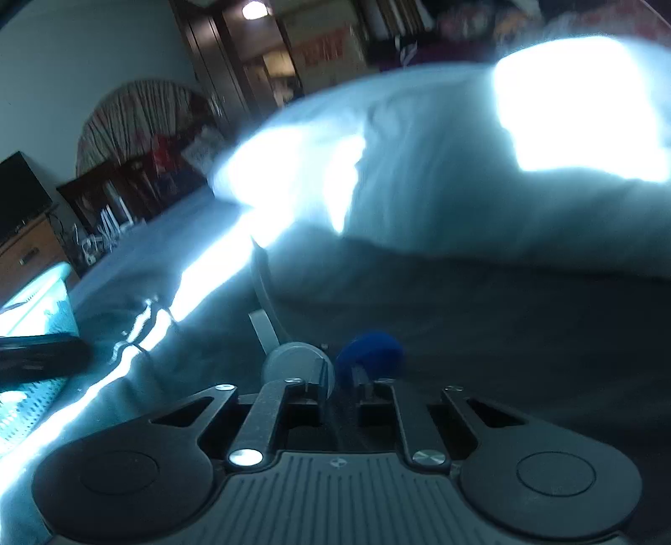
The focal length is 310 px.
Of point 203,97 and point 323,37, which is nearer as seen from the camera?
point 323,37

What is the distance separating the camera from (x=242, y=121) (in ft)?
7.203

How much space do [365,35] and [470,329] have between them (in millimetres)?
1732

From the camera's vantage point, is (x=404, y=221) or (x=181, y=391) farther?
(x=404, y=221)

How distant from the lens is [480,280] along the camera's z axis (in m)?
0.233

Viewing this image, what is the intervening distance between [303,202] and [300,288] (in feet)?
0.531

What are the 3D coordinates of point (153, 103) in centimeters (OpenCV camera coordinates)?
(-140.8, -140.4, 172.0)

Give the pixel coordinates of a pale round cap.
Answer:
(294,361)

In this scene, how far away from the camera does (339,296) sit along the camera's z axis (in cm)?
27.2

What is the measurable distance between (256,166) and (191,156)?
1.757m

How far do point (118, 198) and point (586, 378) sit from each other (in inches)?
85.30

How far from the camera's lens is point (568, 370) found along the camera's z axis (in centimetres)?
13.9

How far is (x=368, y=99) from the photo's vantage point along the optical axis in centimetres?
57.0

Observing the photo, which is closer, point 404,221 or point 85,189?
point 404,221

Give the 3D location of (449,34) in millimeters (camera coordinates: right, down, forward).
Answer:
(509, -1185, 1010)

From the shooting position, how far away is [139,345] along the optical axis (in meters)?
0.286

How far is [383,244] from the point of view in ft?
1.028

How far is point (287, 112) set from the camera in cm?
80.8
